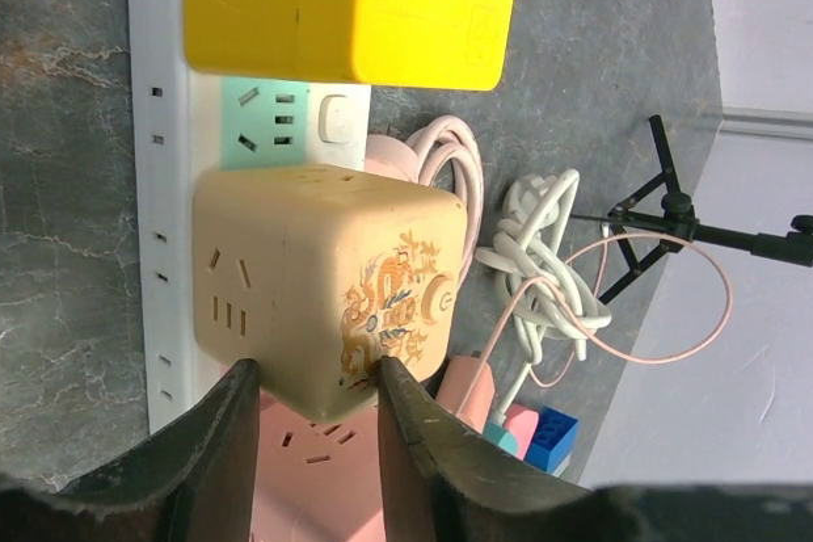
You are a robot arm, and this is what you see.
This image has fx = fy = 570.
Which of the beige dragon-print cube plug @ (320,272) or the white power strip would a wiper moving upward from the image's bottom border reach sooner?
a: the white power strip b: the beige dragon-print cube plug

b

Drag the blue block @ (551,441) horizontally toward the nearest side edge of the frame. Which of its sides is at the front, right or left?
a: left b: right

b

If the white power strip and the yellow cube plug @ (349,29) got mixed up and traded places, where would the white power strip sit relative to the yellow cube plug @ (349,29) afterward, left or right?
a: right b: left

a

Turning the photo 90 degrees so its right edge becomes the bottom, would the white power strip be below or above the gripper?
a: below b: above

b

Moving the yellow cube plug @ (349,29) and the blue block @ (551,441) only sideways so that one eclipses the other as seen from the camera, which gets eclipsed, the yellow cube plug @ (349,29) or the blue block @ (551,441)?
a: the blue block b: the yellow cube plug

a

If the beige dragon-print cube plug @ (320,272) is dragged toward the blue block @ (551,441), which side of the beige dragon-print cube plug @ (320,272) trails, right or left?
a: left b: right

a

